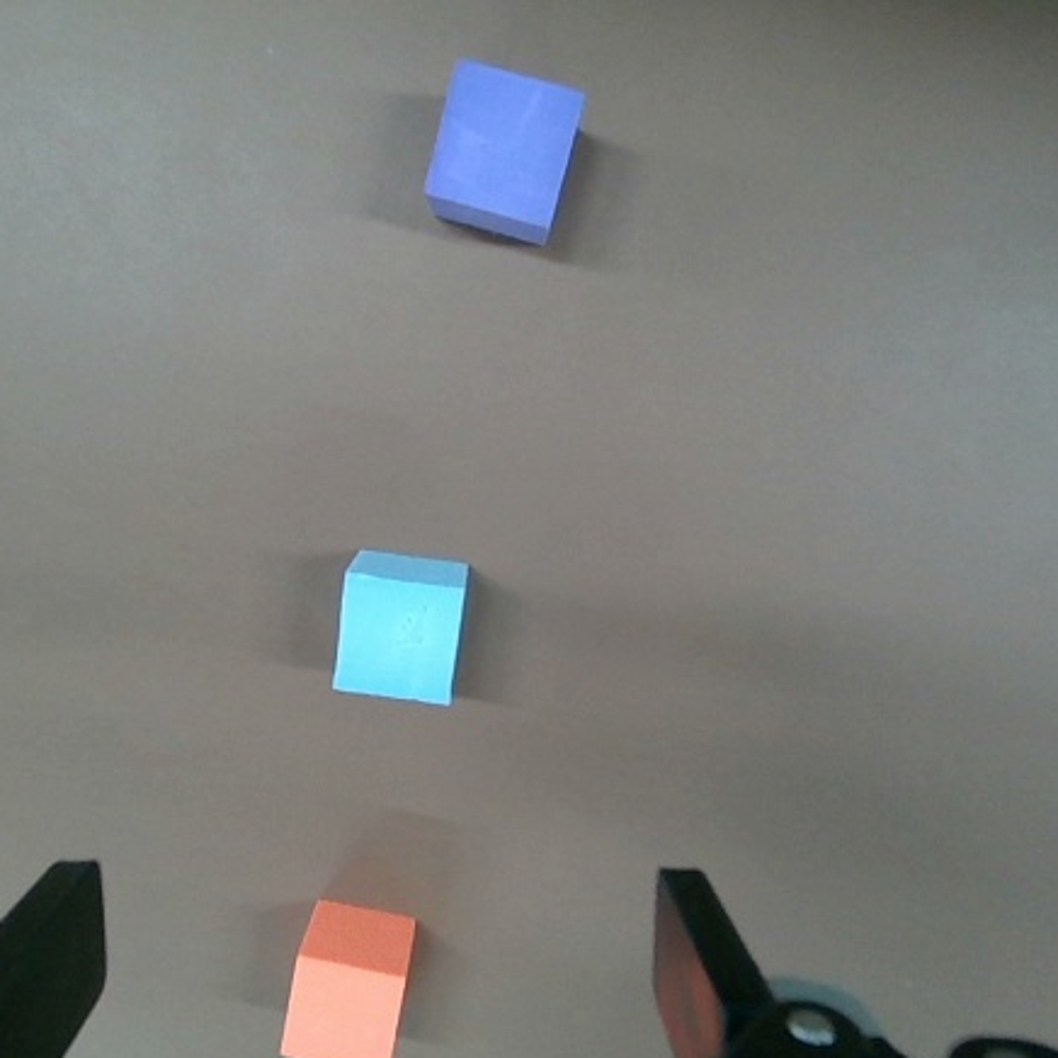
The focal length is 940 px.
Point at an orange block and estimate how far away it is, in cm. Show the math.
Pixel: (355, 957)
Edges: (293, 976), (400, 997)
Size in pixels = √((400 - 293)² + (997 - 976)²) = 109 px
Physical size ≈ 5.9 cm
Depth = focal length × physical size / size in pixels = 940 × 5.9 / 109 = 50.9 cm
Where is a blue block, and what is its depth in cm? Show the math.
Pixel: (510, 124)
Edges: (441, 135), (565, 169)
Size in pixels = √((565 - 441)² + (169 - 135)²) = 129 px
Physical size ≈ 5.8 cm
Depth = focal length × physical size / size in pixels = 940 × 5.8 / 129 = 42.3 cm
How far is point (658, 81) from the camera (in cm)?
46.6
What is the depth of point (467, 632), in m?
0.523
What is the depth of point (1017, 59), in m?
0.456
